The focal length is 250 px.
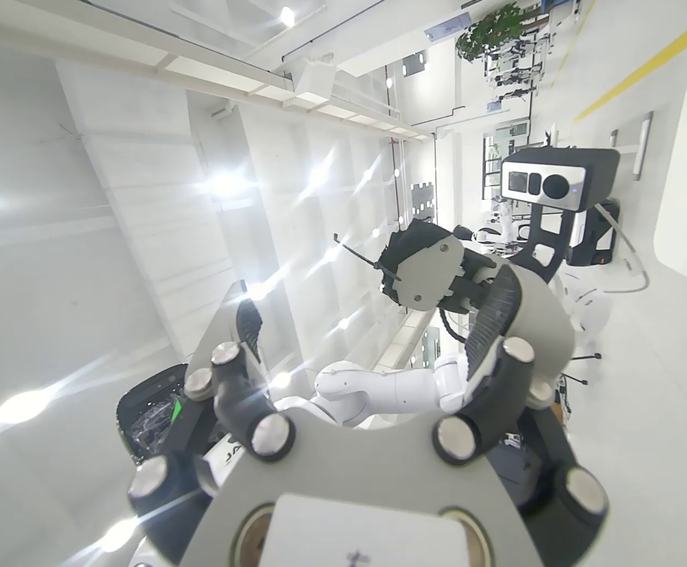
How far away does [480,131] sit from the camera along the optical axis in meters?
5.64

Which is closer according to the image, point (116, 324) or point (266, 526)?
point (266, 526)

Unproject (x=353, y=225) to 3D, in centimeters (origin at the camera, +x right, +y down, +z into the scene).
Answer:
(26.5, -143.6, 582.8)

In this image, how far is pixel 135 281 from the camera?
2975 mm

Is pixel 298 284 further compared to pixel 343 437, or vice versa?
pixel 298 284

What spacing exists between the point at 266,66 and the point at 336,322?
450.9 cm

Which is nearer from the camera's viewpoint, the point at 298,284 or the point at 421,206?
the point at 298,284

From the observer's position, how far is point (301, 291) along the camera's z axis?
4.71 meters

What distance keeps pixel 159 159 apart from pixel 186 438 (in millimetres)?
3498

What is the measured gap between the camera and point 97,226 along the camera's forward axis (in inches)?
104.74

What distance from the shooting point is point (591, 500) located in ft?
0.19

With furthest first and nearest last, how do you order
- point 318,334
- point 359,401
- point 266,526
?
point 318,334 → point 359,401 → point 266,526

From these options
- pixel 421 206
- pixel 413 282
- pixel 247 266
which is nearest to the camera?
pixel 413 282

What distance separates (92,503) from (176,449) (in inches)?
182.10

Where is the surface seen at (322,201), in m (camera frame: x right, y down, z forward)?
(-0.407, -1.719, 4.962)

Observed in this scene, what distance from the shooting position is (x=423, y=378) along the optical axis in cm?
51.8

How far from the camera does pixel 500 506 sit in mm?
53

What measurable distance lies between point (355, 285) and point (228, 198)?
3408 millimetres

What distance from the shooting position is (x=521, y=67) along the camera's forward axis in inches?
170.07

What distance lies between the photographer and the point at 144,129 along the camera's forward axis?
2.54 m

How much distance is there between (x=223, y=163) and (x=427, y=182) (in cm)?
535.6

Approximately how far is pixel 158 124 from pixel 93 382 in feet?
9.08

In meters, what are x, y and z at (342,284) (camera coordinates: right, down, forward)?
(0.008, -0.015, 5.651)
